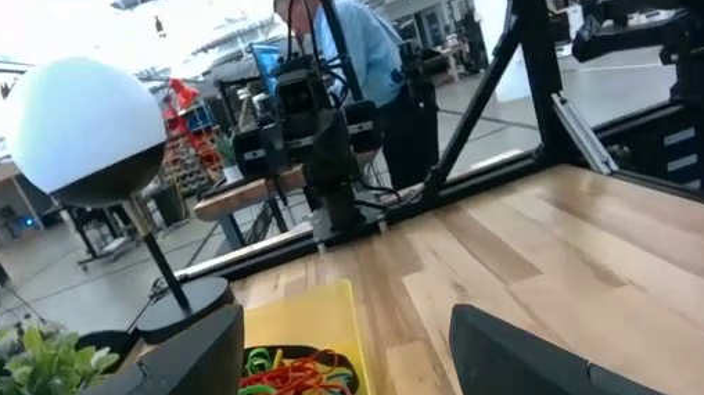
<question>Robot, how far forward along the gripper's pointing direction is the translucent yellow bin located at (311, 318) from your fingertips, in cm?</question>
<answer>31.1 centimetres</answer>
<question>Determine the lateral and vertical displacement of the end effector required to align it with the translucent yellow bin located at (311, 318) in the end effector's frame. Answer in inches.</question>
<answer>Left 0.7 inches; down 6.5 inches</answer>
